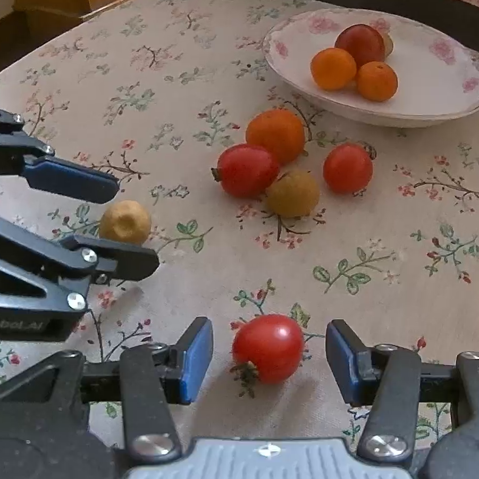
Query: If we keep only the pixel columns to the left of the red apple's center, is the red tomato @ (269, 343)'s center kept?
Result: Yes.
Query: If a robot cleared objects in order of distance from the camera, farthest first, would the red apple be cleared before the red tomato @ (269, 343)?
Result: Yes.
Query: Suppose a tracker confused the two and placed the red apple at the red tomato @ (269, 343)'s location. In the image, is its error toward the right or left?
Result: Left.
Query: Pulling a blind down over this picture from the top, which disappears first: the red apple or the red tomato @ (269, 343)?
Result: The red apple.
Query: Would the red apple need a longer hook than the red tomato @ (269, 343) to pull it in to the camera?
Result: Yes.
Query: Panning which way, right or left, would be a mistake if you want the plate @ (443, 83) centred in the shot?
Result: Left.
